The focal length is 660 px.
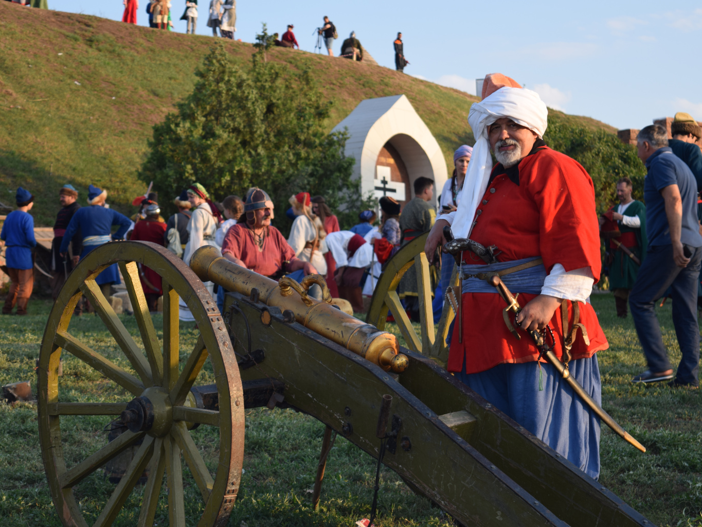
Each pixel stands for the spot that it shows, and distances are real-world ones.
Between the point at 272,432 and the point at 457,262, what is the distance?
205cm

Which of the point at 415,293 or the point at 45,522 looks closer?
the point at 45,522

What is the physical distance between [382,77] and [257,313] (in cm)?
3590

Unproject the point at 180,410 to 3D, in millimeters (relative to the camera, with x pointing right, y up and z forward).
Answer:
(-627, -541, 2455)

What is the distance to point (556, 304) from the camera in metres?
2.30

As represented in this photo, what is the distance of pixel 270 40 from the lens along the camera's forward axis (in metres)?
17.0

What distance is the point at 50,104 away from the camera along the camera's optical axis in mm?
22869

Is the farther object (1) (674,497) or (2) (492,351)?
(1) (674,497)

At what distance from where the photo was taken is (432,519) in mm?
3141

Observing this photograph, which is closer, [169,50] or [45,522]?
[45,522]

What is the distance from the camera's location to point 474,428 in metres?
2.34

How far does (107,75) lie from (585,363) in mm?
27293

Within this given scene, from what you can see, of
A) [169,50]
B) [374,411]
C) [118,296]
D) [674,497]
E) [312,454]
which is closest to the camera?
[374,411]

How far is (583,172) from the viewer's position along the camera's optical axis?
2.45 m

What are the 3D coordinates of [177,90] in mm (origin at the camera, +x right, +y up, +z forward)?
(-7123, 7072, 27324)

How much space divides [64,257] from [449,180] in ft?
20.2

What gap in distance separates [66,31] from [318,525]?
30.2 m

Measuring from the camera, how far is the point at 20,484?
11.3 ft

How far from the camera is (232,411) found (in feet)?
7.06

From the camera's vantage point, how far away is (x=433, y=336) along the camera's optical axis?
11.1 feet

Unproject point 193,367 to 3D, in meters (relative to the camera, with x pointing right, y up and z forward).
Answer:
(-0.57, -0.38, 2.43)

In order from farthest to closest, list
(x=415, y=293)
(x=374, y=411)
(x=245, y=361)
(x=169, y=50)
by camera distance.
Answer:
(x=169, y=50), (x=415, y=293), (x=245, y=361), (x=374, y=411)

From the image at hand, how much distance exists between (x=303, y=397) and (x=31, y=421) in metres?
2.63
